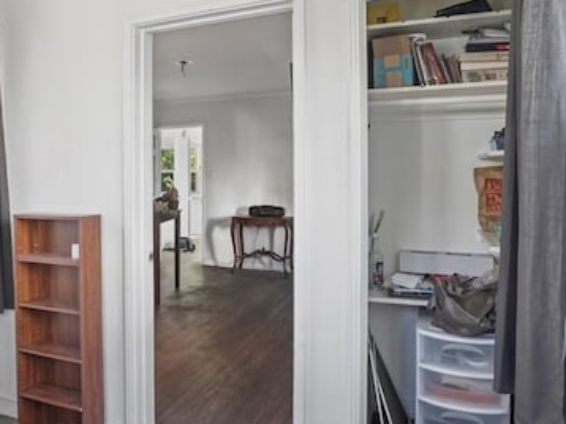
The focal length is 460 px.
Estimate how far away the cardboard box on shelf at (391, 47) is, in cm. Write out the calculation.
Edge pixels: (371, 48), (411, 43)
Physical span: about 19.0 cm
Span in the image = sqrt((411 - 371)^2 + (48 - 43)^2) = 40 px
Depth = focal length * physical span / span in the image = 460 * 19.0 / 40 = 218.5 cm
